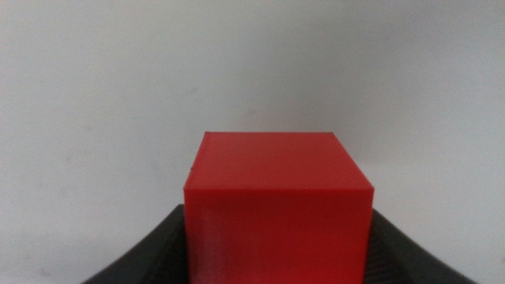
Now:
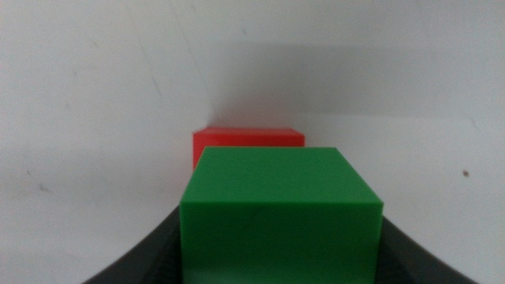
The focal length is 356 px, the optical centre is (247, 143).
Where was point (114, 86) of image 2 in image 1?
[109, 170]
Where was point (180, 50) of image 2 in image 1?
[178, 131]
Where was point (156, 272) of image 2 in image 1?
on the gripper
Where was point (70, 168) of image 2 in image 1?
[70, 253]
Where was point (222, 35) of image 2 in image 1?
[223, 114]
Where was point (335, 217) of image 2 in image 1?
moved
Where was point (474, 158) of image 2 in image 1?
out of view
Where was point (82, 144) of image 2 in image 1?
[80, 230]
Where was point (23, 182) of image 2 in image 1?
[24, 267]
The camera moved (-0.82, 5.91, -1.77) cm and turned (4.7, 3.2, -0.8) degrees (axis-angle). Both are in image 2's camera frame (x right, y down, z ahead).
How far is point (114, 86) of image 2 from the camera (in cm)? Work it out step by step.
Match in image 1: (109, 170)
Lens distortion: small
With the camera's turn undone = (109, 170) rotated by (-4.7, -3.2, 0.8) degrees = (84, 198)
Disparity in y = 198 - 86 = 112 px
Pixels from centre = 198 - 143 = 55 px
Depth = (focal length × move down - pixels from centre × move ahead) / disparity = (356 × 5.91 - 55 × (-1.77)) / 112 = (2103.96 - (-97.35)) / 112 = 2201.31 / 112 = 19.7 cm
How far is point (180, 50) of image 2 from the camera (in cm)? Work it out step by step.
Match in image 1: (178, 131)
Lens distortion: small
With the camera's turn undone = (178, 131) rotated by (-4.7, -3.2, 0.8) degrees = (157, 159)
Disparity in y = 159 - 50 = 109 px
Pixels from centre = 159 - 143 = 16 px
Depth = (focal length × move down - pixels from centre × move ahead) / disparity = (356 × 5.91 - 16 × (-1.77)) / 109 = (2103.96 - (-28.32)) / 109 = 2132.28 / 109 = 19.6 cm
